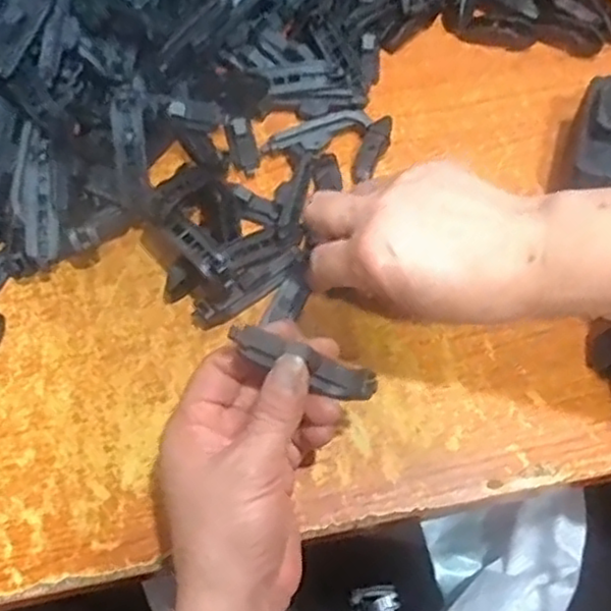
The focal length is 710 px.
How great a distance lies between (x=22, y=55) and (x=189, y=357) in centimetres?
21.2

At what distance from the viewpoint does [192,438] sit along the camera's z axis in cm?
33.3

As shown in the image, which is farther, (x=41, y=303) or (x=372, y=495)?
(x=41, y=303)

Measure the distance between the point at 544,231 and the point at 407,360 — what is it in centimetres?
12.4

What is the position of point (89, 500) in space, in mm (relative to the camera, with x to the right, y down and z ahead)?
(-118, 107, 383)

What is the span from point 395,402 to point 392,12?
0.956 ft

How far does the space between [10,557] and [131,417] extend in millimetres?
96

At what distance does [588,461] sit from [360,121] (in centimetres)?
25.8

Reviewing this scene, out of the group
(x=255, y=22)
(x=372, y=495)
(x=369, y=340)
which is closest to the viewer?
(x=372, y=495)

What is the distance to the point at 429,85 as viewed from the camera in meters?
0.518

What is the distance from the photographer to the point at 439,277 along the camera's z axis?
33.4cm

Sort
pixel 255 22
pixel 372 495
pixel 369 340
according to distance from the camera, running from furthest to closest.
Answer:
pixel 255 22 > pixel 369 340 > pixel 372 495

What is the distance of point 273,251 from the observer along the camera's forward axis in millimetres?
440

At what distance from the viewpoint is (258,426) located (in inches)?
12.99

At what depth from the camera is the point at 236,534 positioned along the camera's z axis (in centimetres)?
30.4

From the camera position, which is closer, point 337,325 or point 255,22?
point 337,325

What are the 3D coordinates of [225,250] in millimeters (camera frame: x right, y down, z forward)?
(-48, -32, 433)

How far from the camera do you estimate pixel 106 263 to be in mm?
455

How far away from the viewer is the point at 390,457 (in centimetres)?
39.1

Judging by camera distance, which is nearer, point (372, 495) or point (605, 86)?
point (372, 495)

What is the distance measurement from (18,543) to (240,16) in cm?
35.9

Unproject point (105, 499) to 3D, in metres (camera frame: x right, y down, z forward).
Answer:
(-0.109, 0.106, 0.382)

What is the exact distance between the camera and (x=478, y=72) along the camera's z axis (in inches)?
20.56
